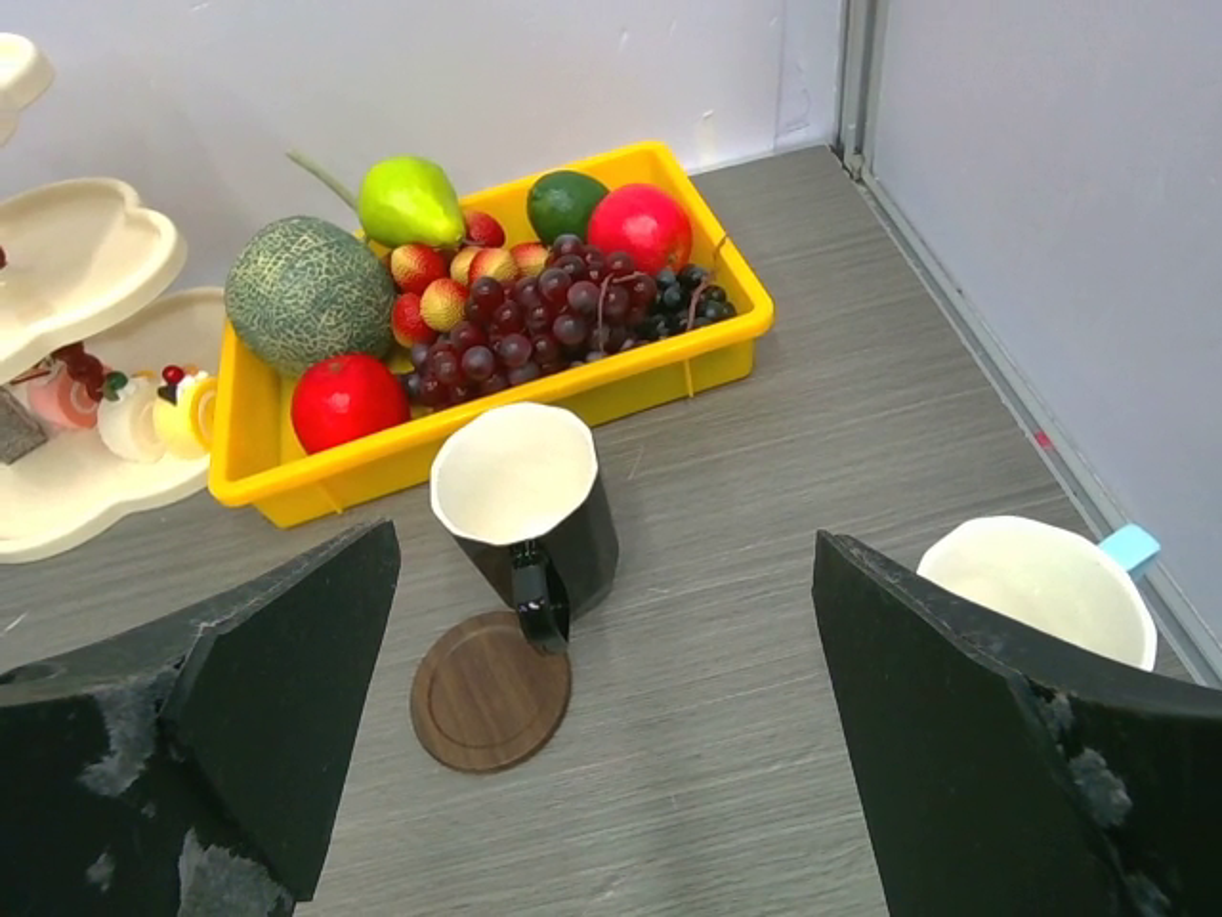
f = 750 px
Prompt: How long is the black mug at pixel (516, 482) in reality, in inches?
Response: 4.7 in

Prompt: how far is the white mug at pixel (1033, 572) from the black mug at pixel (516, 482) in real life
Answer in inches.
Response: 9.3 in

Prompt: The black mug at pixel (516, 482) — how wide is it in reality, in inches?
Response: 2.9 in

Prompt: Which has more distance from the camera: the white mug at pixel (1033, 572) or the wooden coaster?
Response: the wooden coaster

